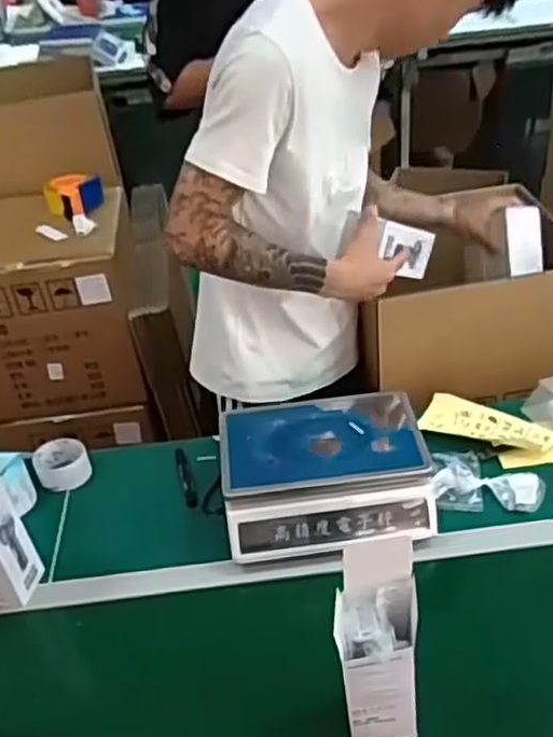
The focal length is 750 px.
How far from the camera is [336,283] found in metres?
1.104

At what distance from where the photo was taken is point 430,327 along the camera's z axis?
1.338m

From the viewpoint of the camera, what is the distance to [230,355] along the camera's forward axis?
4.125ft

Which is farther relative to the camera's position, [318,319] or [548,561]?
[318,319]

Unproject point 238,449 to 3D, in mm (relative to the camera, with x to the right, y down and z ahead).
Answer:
(-52, 115, 1038)

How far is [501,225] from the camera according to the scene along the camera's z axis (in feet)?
4.633

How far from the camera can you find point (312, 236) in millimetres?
1184

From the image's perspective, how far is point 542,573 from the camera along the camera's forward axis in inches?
44.92

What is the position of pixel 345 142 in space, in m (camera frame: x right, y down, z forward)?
(0.108, -0.335, 1.227)

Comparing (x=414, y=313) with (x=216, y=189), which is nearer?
(x=216, y=189)

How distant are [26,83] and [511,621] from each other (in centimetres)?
184.5

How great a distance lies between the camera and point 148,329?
1.669 m

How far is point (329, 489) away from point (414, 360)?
444mm

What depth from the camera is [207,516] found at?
1.088 meters

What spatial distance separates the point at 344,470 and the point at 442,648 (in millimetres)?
476

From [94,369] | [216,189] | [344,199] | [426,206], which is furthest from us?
[94,369]

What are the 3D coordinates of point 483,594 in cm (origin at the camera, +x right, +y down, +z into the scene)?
(35.2, 38.0, 120.5)

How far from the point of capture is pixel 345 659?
693mm

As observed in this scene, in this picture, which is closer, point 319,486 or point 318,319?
point 319,486

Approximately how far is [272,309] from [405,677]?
2.370 feet

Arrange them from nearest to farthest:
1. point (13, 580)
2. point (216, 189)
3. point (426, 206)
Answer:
point (13, 580), point (216, 189), point (426, 206)

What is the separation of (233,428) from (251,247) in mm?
250

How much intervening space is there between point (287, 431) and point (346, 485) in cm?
13.4
